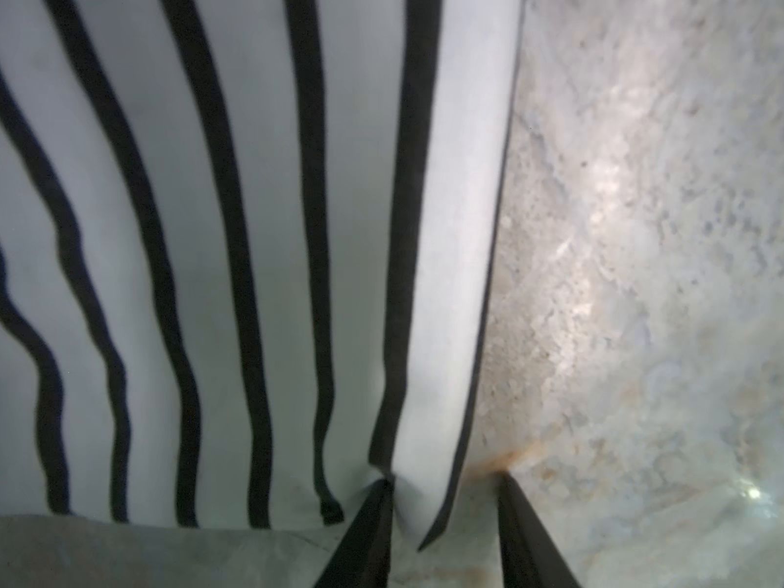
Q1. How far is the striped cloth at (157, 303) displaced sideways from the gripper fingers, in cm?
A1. Estimate: 6.7 centimetres to the left.

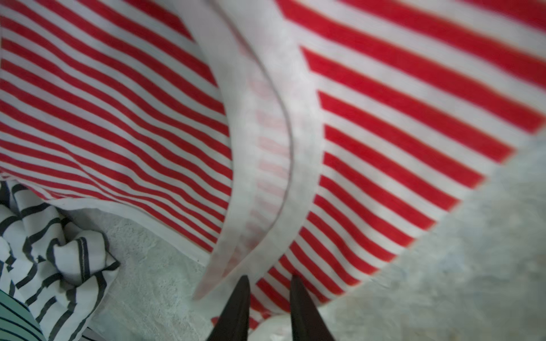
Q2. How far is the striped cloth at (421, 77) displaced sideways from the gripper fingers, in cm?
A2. Estimate: 4.5 centimetres to the right.

